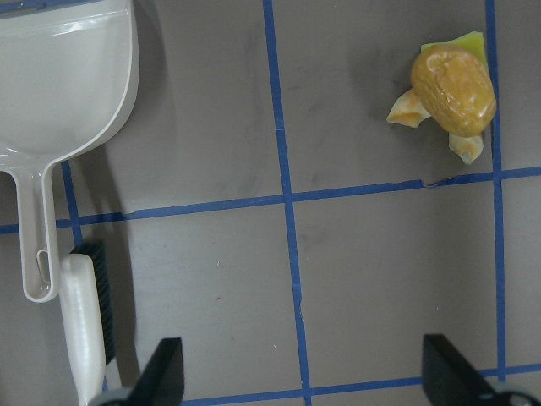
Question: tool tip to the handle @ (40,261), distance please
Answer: Roughly 31.0 cm.

